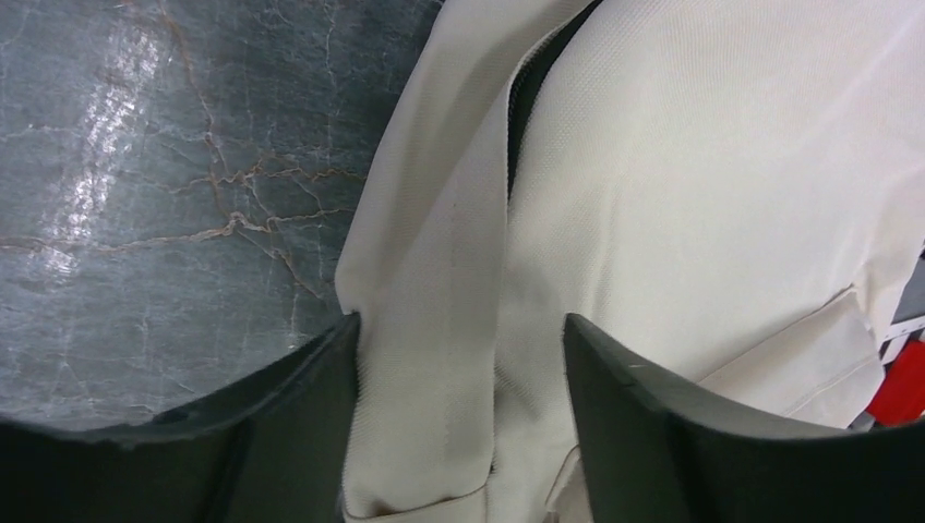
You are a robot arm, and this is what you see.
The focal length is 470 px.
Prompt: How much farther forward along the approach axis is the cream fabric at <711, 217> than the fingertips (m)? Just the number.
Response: 0.049

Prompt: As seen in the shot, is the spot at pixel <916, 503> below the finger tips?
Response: yes

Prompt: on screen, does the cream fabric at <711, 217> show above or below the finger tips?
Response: above

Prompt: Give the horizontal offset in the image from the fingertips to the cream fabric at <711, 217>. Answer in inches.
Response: right: 3.8

